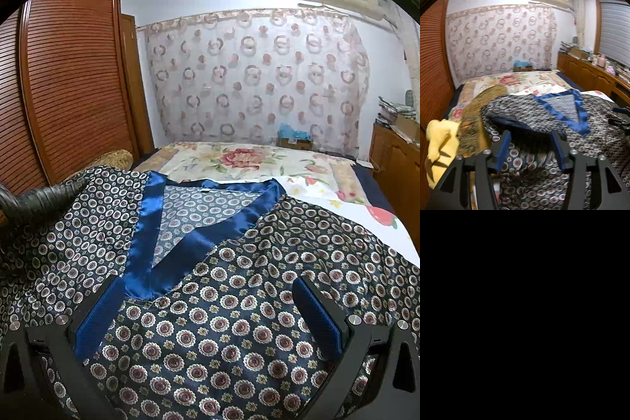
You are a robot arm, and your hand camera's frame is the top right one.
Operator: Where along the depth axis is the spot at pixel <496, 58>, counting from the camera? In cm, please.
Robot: About 172.0cm.
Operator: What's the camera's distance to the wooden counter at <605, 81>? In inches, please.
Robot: About 39.9in.
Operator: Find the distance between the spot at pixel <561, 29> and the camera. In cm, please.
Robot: About 160.5cm.
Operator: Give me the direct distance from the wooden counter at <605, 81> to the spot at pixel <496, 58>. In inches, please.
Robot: About 74.2in.
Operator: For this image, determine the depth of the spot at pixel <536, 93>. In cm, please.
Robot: About 82.4cm.
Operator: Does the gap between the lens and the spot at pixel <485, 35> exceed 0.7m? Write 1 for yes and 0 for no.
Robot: 1
